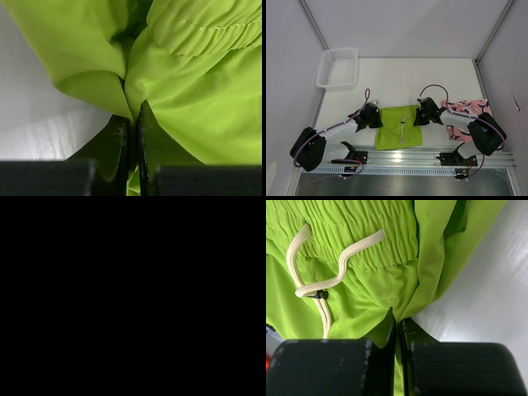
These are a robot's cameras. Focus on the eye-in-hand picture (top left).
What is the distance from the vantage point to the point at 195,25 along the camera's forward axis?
120 millimetres

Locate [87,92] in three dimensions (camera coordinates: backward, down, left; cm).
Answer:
(-13.1, -0.3, 1.8)

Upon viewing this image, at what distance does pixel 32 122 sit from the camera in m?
0.15

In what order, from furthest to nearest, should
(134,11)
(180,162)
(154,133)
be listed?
1. (134,11)
2. (154,133)
3. (180,162)

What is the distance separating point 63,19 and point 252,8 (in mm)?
74

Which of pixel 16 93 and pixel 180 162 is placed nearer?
pixel 180 162

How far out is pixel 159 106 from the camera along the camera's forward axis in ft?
0.48

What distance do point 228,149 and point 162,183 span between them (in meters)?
0.15

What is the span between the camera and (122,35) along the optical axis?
136mm

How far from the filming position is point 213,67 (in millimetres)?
154

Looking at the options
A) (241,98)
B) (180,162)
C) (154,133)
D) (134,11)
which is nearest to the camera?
(180,162)

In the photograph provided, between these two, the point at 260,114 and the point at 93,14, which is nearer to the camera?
the point at 93,14

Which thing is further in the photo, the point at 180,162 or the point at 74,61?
the point at 74,61

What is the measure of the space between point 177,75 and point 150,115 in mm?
26

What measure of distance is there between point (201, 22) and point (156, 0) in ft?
0.06

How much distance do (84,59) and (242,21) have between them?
0.07 metres

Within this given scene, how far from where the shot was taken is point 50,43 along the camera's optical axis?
12.0 centimetres

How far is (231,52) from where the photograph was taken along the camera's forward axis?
155mm

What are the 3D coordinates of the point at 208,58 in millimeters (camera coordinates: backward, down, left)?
(-144, -19, -35)

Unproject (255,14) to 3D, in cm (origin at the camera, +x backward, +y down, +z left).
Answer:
(-12.7, -3.5, -5.1)

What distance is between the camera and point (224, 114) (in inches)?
6.73

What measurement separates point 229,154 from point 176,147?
0.10 m

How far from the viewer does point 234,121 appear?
17.6 centimetres
